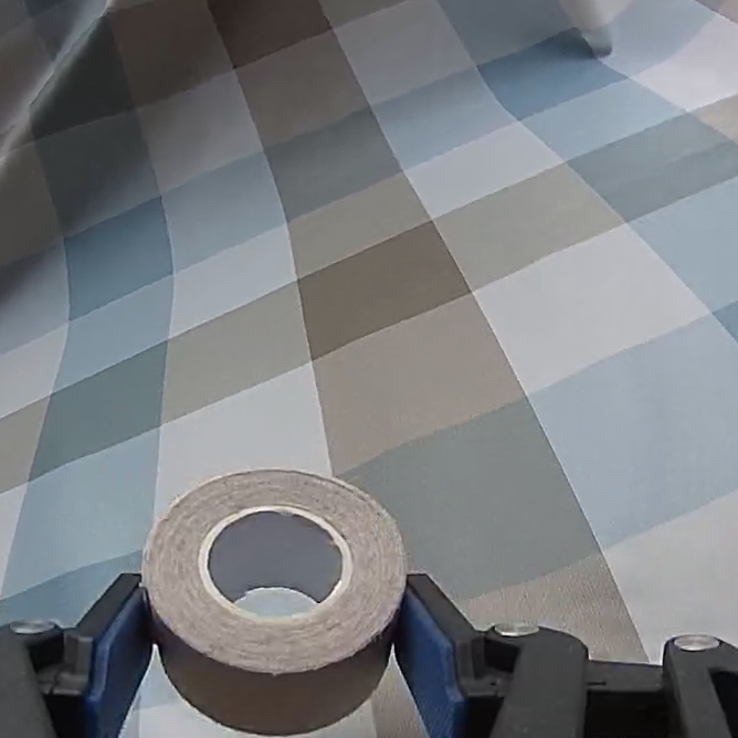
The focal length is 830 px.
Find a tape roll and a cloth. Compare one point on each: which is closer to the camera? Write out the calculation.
Tape roll: pixel (241, 533), depth ≈ 15.0 cm
Cloth: pixel (664, 219), depth ≈ 26.1 cm
Comparison: 15.0 < 26.1
Answer: tape roll
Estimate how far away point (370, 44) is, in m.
0.434
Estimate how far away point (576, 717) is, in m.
0.080
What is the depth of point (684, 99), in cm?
31.6
